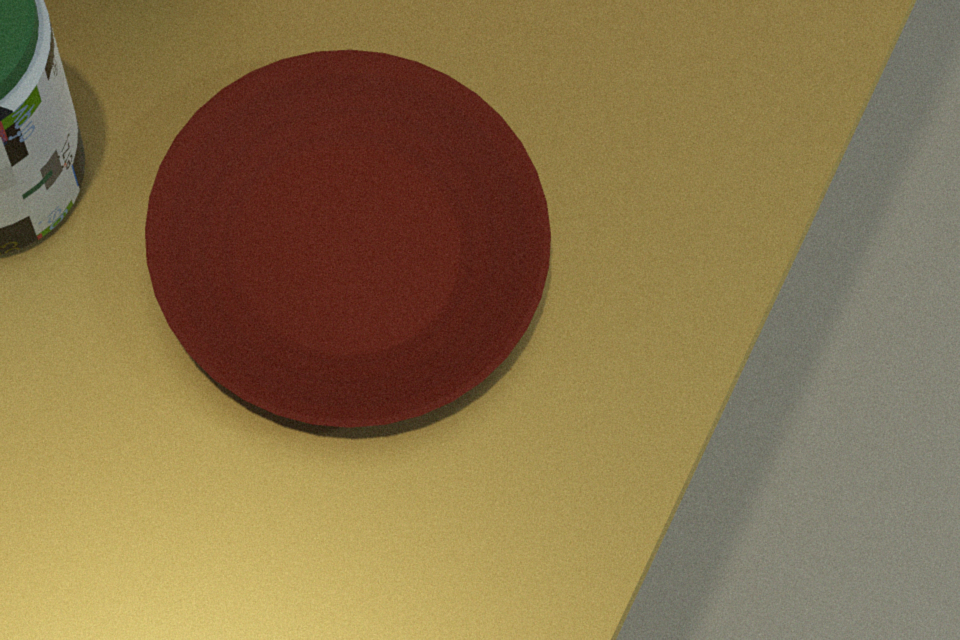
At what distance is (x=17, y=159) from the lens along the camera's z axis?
0.725m

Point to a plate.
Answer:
(347, 238)

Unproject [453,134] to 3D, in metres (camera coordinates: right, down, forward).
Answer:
(-0.011, -0.078, 0.819)

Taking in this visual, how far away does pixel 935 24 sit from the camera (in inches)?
75.88

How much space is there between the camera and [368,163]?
822 mm

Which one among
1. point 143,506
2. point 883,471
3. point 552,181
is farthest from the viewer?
point 883,471

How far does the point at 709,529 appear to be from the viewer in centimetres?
174.0

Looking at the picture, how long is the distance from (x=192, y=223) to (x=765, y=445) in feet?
3.465

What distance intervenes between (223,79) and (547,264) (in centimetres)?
16.4

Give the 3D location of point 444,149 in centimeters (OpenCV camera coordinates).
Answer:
(-1.5, -7.2, 82.0)

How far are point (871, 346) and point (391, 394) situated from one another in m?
1.108

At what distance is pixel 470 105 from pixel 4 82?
0.212 m

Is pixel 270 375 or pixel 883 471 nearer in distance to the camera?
pixel 270 375

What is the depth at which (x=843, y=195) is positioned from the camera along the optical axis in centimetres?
185.8

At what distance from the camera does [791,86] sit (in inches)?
33.66

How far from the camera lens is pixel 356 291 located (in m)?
0.803

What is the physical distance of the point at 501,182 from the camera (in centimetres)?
81.1

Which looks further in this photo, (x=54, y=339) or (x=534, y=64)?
(x=534, y=64)
